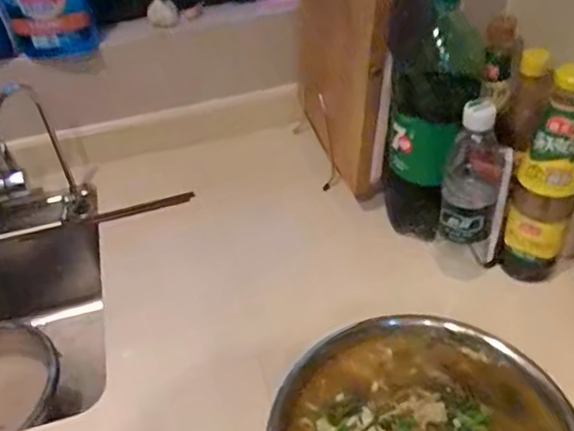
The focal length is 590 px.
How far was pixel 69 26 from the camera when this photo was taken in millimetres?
832

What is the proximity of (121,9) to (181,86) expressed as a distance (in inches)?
6.08

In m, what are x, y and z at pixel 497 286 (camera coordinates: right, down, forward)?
(0.256, 0.086, 0.726)

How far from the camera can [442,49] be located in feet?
2.043

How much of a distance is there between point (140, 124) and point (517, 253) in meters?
0.590

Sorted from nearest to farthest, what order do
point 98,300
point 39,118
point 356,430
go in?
point 356,430
point 39,118
point 98,300

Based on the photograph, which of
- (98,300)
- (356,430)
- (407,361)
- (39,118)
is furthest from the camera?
(98,300)

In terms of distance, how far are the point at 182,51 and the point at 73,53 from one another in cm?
17.0

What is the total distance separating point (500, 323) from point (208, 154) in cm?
54.3

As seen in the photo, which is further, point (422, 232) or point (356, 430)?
point (422, 232)

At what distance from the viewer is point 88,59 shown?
85.5 centimetres

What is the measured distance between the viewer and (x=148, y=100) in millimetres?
1009

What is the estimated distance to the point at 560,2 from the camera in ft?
2.350

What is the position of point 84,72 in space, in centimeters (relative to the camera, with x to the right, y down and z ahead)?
(-30.9, -21.8, 88.8)

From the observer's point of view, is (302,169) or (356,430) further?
(302,169)

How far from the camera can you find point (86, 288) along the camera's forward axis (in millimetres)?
977

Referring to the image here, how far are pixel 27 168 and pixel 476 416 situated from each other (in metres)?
0.767

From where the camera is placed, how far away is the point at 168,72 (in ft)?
3.135

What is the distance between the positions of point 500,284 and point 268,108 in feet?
1.497

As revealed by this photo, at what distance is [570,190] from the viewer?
0.627 metres

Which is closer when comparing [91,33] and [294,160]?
[91,33]

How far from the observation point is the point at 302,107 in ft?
3.173

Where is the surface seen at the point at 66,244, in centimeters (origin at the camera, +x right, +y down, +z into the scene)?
(-33.7, 4.4, 90.1)
